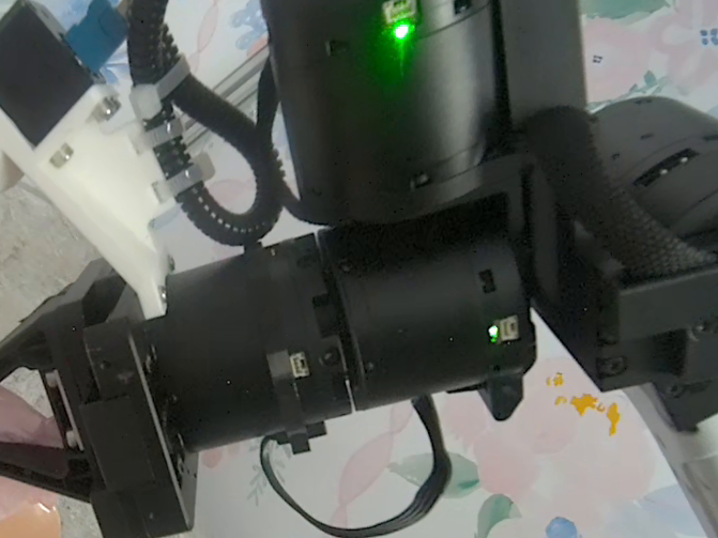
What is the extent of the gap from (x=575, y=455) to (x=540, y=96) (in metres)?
0.656

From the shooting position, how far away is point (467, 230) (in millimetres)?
221

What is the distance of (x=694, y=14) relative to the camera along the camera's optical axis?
2.892 ft

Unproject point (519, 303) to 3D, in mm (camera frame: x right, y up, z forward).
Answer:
(41, -10, 223)

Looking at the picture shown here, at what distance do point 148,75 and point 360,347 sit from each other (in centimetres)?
9.6

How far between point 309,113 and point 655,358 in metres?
0.109

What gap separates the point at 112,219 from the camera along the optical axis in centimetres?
20.6

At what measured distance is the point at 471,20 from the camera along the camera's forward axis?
191 millimetres

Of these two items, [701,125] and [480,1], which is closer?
[480,1]

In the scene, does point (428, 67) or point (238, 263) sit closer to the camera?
point (428, 67)

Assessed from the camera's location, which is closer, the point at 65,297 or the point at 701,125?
the point at 65,297

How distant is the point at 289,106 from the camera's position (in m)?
0.201

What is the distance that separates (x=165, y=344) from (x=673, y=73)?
2.528 ft

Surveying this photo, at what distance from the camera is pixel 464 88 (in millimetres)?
195

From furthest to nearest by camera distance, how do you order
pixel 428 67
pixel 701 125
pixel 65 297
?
pixel 701 125, pixel 65 297, pixel 428 67

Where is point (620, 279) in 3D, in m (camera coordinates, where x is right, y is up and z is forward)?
(0.059, -0.004, 0.206)

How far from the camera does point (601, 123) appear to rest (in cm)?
25.6

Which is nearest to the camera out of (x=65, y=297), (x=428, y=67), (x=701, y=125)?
(x=428, y=67)

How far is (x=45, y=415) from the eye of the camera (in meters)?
0.219

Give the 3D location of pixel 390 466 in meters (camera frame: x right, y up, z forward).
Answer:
(0.029, -0.209, 0.836)

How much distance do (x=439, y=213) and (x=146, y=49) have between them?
0.308 ft

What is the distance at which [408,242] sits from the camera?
0.220m

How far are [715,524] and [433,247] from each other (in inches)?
5.75
